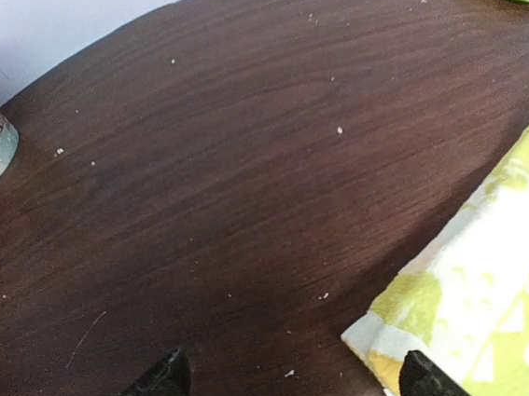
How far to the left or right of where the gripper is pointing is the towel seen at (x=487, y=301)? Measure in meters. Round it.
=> right 0.11 meters
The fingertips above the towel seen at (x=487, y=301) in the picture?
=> no
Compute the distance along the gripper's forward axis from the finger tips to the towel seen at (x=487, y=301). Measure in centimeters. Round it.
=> ~5 centimeters
